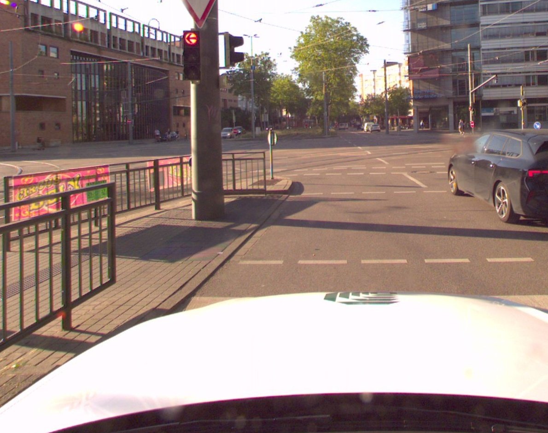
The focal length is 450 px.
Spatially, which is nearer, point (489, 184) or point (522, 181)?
point (522, 181)

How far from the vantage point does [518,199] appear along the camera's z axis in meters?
5.94

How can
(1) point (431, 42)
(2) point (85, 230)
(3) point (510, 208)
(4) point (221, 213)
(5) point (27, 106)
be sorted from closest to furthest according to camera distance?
1. (2) point (85, 230)
2. (3) point (510, 208)
3. (4) point (221, 213)
4. (1) point (431, 42)
5. (5) point (27, 106)

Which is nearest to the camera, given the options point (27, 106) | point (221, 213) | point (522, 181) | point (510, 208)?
point (522, 181)

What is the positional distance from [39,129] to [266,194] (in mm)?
59774

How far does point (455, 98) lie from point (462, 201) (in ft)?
182

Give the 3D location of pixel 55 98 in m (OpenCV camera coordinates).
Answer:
(-27.90, -15.60, 62.67)

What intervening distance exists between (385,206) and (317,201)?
155 cm

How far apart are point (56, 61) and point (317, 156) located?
2081 inches

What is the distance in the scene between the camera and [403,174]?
13.1 metres

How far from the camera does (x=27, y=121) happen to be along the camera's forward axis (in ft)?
194

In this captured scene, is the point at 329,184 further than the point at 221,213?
Yes

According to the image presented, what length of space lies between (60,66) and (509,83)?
59.7 meters

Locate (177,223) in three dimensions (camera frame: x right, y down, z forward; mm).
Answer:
(-1478, 74, 7743)

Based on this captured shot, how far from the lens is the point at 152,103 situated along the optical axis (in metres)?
76.8

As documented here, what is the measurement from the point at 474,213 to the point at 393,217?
1.37 metres

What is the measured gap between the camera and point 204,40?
7424mm

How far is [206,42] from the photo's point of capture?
743 centimetres

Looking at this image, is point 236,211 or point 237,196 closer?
point 236,211

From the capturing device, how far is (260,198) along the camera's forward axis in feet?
32.5

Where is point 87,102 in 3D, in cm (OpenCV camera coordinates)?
(-2573, -1620, 6705)

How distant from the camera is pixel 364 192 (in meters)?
10.0

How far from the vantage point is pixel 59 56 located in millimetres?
62283
